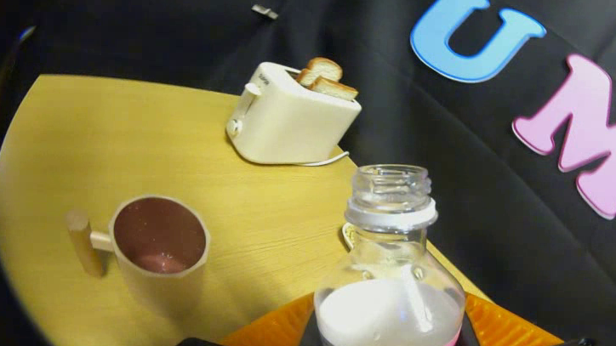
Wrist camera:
is the camera less than 4.7 inches away from the uncapped bottle near (389, 304) Answer: Yes.
What depth would a depth sensor at the camera report for the spot at (330, 102)? Answer: 17.8 inches.
Which of the spot at (493, 26) or the spot at (599, 193) is the shorter distance from the camera? Answer: The spot at (599, 193).
Camera distance of the spot at (573, 254)? Answer: 15.5 inches.
How far does the spot at (473, 65) lie from the point of view of this shot? Answer: 21.3 inches.
How far away from the viewer does the spot at (540, 152) sit? Answer: 17.8 inches.
